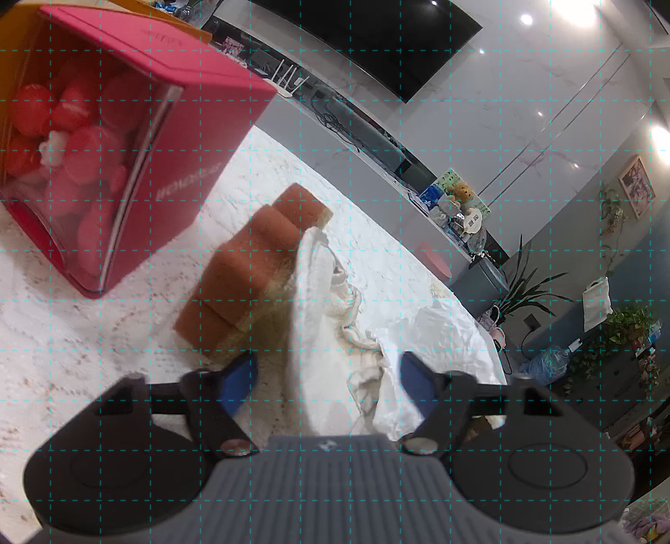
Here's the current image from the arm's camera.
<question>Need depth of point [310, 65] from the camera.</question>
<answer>1.52 m.</answer>
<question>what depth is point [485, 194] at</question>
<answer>1.71 m.</answer>
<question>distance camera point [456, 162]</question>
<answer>1.65 m.</answer>
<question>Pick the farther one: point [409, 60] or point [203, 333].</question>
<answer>Point [409, 60].</answer>
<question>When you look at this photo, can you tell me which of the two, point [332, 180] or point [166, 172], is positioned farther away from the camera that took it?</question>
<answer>Point [332, 180].</answer>
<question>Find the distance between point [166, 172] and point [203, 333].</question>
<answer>0.08 m.</answer>
